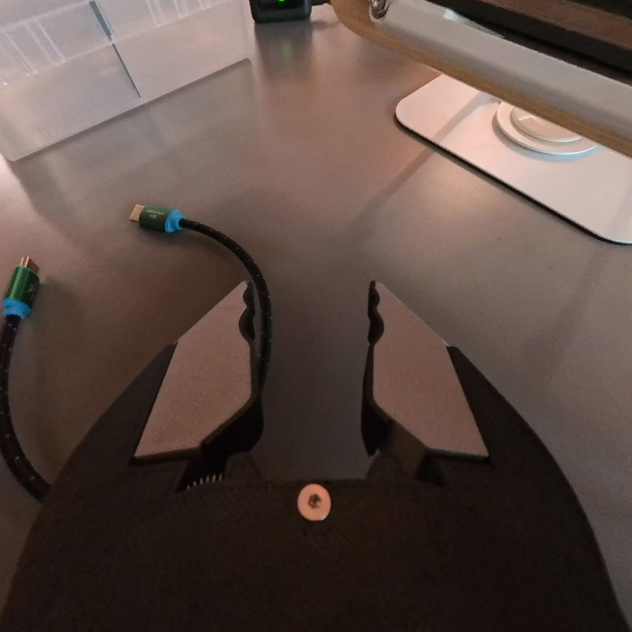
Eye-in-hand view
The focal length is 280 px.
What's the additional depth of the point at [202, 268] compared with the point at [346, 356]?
The point at [202, 268] sits 2.9 cm further back.
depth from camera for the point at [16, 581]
Its depth is about 4.6 cm.
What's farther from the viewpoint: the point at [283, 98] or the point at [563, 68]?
The point at [283, 98].
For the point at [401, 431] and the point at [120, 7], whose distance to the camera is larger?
The point at [120, 7], I'd say.
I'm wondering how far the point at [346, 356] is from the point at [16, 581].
I get 14.3 cm.
